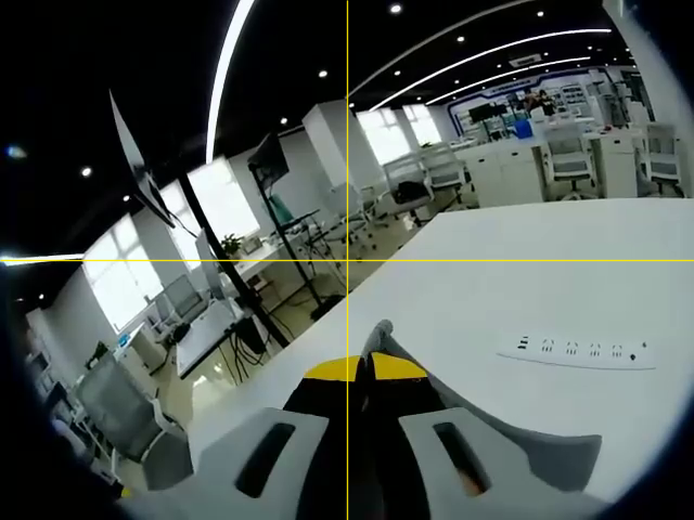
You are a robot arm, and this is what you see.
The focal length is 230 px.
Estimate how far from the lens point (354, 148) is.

4.16 meters

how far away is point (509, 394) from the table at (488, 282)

0.27 meters

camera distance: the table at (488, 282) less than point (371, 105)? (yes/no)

Yes

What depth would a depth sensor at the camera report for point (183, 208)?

3.44 meters

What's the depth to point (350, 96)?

4.29 meters

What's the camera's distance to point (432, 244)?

0.73 meters

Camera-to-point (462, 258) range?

0.57 meters

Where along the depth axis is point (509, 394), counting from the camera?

0.21 meters

